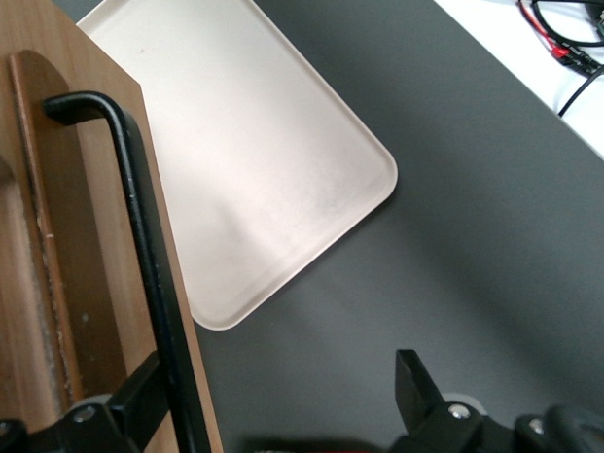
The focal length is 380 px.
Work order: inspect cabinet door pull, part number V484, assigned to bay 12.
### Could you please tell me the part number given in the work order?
Part number V484.

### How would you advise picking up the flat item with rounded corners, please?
I would suggest gripping it gently by its raised rim and keeping it level as it is lifted.

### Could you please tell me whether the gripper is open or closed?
The gripper appears to be open, with its two jaws spread well apart.

### Depth reading at the spot at pixel (572, 111)?
39.2 centimeters.

### What's the range from the camera to the handle at (150, 276)?
13.0 centimeters.

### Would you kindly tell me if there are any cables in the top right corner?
Yes, there are some cables in the top right corner.

